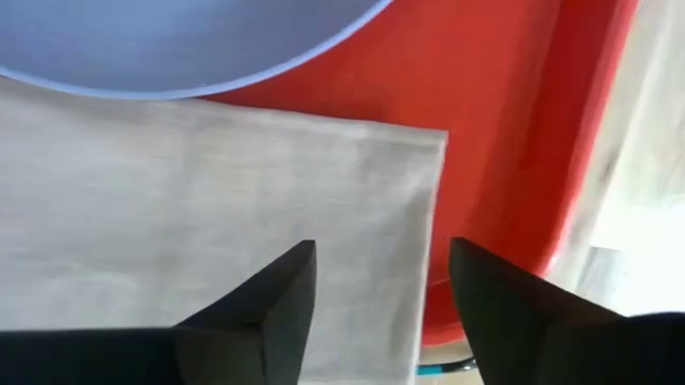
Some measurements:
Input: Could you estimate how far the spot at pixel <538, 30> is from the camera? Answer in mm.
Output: 158 millimeters from the camera.
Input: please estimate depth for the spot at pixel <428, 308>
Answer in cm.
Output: I'd say 16.3 centimeters.
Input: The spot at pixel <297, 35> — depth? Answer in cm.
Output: The spot at pixel <297, 35> sits about 12.2 centimeters away.
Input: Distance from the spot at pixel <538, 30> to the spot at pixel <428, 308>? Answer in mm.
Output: approx 139 millimeters
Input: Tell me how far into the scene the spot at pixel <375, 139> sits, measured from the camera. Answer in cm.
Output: 15.5 centimeters from the camera.
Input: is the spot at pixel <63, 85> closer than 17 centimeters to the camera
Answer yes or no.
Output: yes
